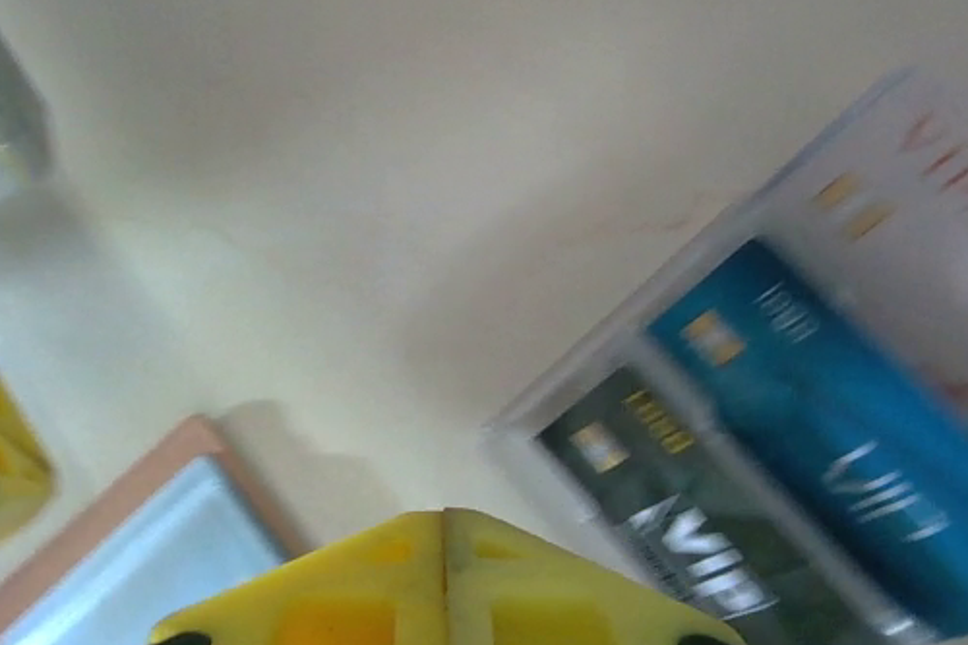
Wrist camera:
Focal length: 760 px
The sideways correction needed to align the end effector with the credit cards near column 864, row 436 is 80 mm to the right.
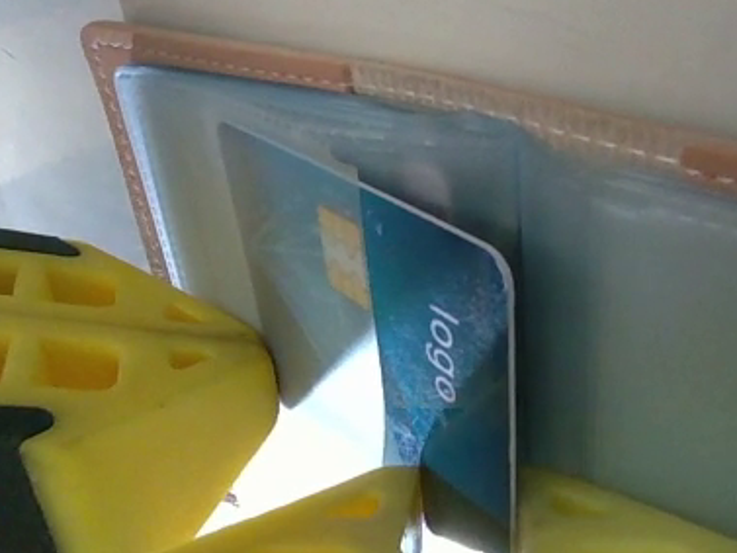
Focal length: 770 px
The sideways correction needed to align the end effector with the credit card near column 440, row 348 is 3 mm to the left.
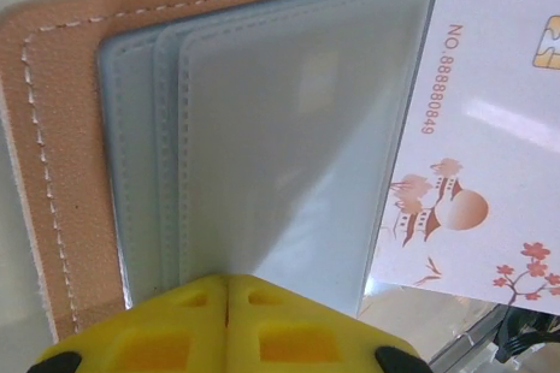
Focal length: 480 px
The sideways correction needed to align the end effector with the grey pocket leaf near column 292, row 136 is 12 mm to the right.
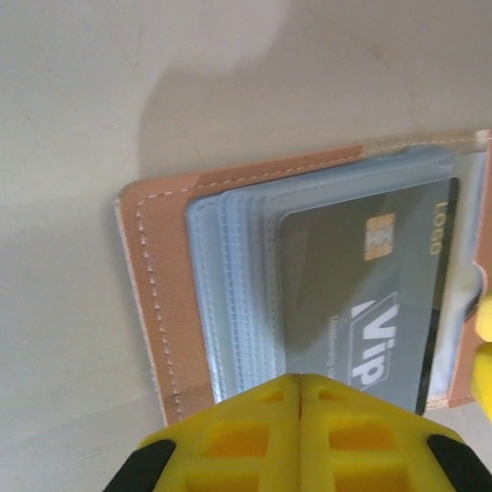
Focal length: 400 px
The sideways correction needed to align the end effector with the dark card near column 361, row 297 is 15 mm to the right.
